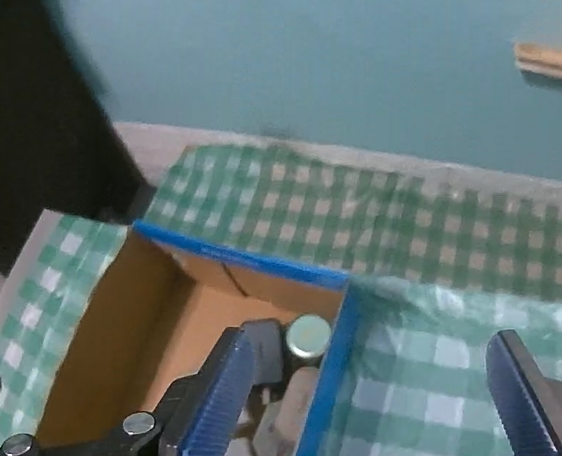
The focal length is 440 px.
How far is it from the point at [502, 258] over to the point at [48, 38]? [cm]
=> Around 114.7 cm.
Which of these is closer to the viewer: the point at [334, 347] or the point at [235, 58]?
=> The point at [334, 347].
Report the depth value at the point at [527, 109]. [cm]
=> Around 67.4 cm.
